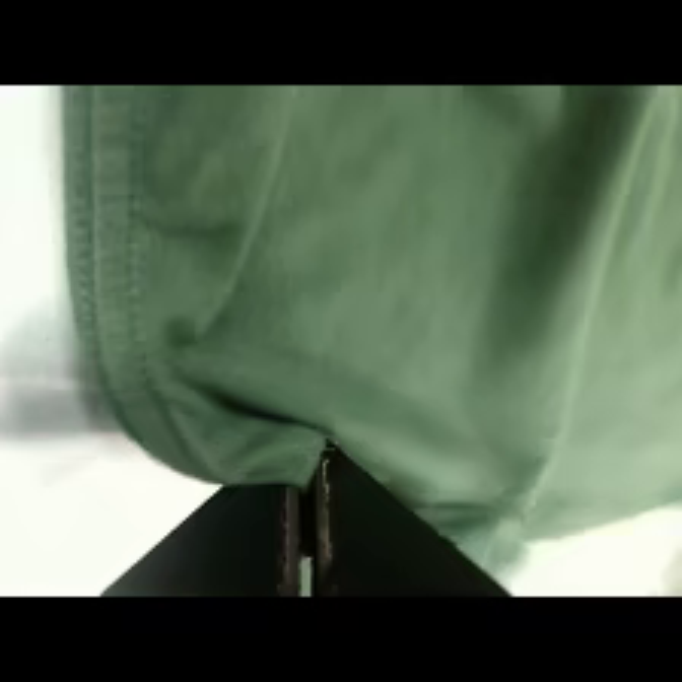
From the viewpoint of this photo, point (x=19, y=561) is 0.150 m away.
